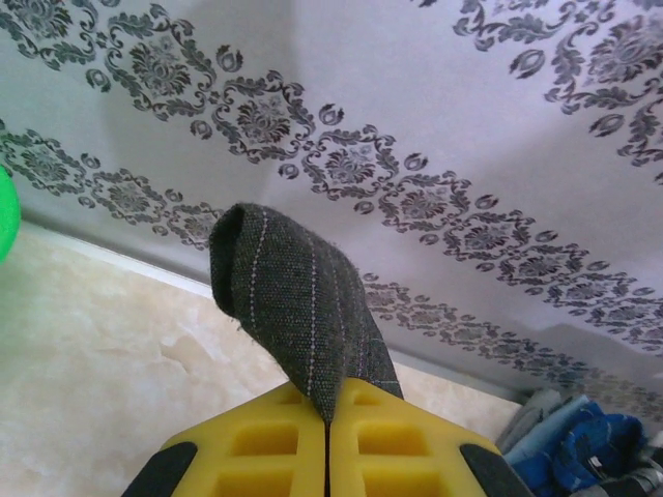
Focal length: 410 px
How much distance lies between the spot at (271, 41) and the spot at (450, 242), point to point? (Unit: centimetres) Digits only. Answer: 19.2
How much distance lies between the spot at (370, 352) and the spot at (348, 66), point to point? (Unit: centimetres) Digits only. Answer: 14.9
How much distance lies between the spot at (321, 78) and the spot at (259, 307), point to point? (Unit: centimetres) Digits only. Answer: 16.8
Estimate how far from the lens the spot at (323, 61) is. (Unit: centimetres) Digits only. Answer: 19.8
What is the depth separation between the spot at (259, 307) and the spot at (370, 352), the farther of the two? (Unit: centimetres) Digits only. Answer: 3.5
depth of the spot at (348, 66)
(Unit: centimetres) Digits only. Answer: 19.9
